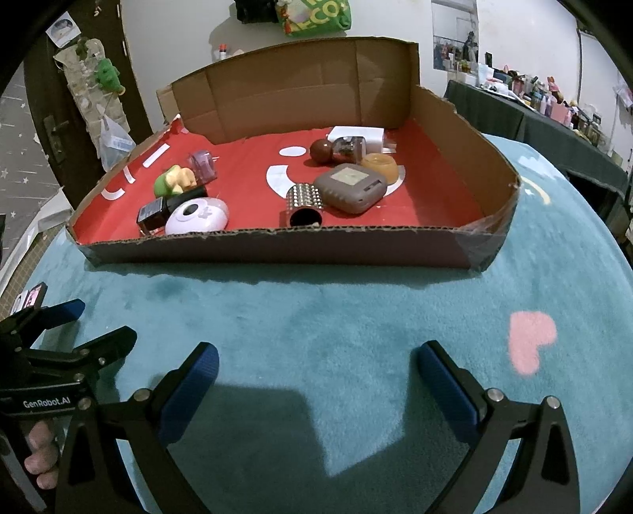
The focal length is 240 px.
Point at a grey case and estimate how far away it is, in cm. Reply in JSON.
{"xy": [350, 188], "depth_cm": 16.4}
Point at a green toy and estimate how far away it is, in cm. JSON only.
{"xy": [174, 182], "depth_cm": 19.8}
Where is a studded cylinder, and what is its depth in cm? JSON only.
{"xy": [304, 203], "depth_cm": 15.1}
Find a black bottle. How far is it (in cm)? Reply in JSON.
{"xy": [154, 215], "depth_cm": 18.3}
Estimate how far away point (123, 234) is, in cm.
19.4
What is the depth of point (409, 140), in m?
0.240
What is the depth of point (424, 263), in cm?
13.4
